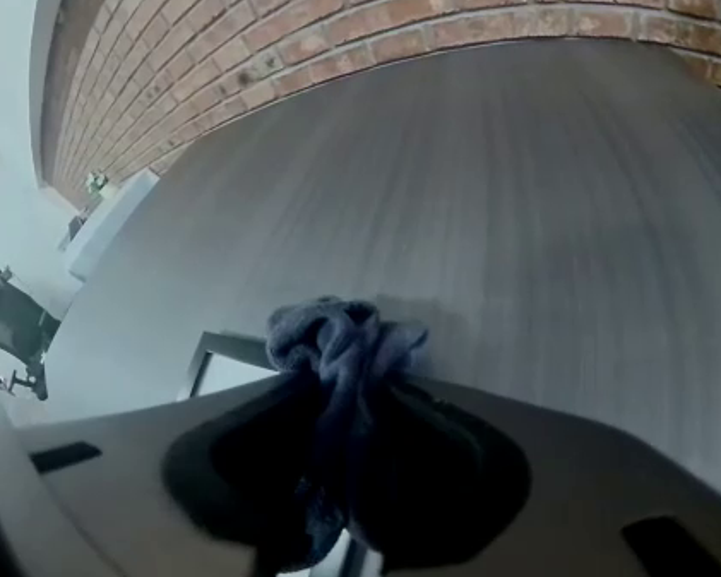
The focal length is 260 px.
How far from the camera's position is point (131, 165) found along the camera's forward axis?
93.5cm

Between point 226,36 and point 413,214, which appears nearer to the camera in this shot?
point 413,214

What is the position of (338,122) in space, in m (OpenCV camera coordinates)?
(-0.030, -0.233, 0.317)

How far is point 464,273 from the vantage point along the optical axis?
0.505 feet

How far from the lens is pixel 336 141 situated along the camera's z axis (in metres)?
0.29

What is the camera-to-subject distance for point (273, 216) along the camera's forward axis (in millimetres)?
258

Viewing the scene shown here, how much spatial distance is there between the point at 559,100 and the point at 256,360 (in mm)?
369

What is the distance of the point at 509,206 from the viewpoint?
162 millimetres

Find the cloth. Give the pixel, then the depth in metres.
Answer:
(339,350), 0.102 metres

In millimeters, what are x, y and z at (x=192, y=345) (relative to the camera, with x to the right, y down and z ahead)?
(-151, 56, 210)

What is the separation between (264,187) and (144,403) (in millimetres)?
278

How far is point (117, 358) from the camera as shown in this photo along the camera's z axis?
0.25 meters

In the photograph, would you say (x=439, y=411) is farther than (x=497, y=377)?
No

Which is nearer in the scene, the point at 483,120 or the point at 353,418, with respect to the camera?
the point at 353,418

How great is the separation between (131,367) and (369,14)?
633mm

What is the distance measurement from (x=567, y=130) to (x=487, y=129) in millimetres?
75

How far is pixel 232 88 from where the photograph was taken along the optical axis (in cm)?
48.9

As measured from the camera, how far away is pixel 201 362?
187 mm
